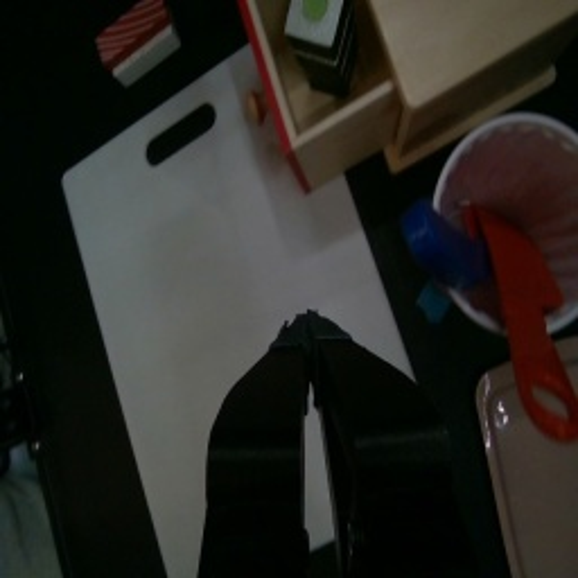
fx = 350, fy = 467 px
**Question:** Of the dark green sushi roll at (314, 28) and the surface at (159, 156), which lies nearer to the camera?
Options: the dark green sushi roll at (314, 28) | the surface at (159, 156)
**Answer:** the dark green sushi roll at (314, 28)

**Question:** Which one is more in the foreground, the surface at (396, 111) or the surface at (400, 64)?
Options: the surface at (396, 111) | the surface at (400, 64)
**Answer:** the surface at (400, 64)

**Question:** what is distance of the surface at (14, 461) to the camera
Options: 14.4in | 7.4in
**Answer:** 14.4in

**Question:** Let me know the depth of the surface at (249, 296).
Options: 13.4in | 6.4in
**Answer:** 13.4in

**Question:** Give the depth of the surface at (486, 82) relative to the camera.
Options: 5.8in | 9.6in
**Answer:** 9.6in

**Question:** Find the distance between the surface at (186, 502) and the camera.
Options: 6.7in | 13.4in
**Answer:** 13.4in

**Question:** Find the real distance, not the image one, between the surface at (400, 64) and the dark green sushi roll at (314, 28).
Options: 1.2in | 2.5in
**Answer:** 2.5in

